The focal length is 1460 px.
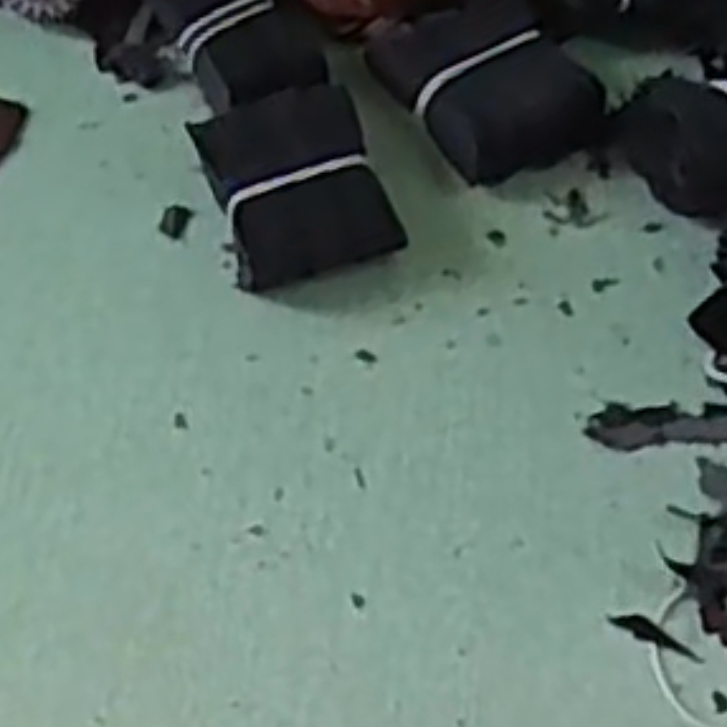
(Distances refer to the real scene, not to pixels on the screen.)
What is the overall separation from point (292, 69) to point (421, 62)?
49 millimetres

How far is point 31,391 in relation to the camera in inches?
20.10

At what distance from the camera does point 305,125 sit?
53.0 centimetres

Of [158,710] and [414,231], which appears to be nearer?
[158,710]

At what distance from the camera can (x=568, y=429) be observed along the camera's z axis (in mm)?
523

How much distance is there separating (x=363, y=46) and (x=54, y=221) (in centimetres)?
13.8

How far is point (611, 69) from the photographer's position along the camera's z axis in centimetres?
58.0

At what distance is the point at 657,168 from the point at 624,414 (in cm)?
9.3

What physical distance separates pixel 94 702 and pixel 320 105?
0.227 m

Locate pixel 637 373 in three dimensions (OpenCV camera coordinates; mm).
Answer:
(99, 4, 534)

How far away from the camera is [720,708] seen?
19.28 inches

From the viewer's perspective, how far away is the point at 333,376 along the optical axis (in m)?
0.524

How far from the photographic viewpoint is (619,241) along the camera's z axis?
0.553 metres

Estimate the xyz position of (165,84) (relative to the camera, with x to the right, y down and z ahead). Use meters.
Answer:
(-0.077, -0.109, 0.563)

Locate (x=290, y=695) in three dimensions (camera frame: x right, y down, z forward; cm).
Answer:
(-2.4, 10.8, 48.0)

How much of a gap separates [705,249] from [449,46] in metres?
0.122

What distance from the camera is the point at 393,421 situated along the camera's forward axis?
519 mm

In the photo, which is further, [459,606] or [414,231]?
[414,231]

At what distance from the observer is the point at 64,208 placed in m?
0.540

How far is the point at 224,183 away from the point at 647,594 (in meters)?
0.205
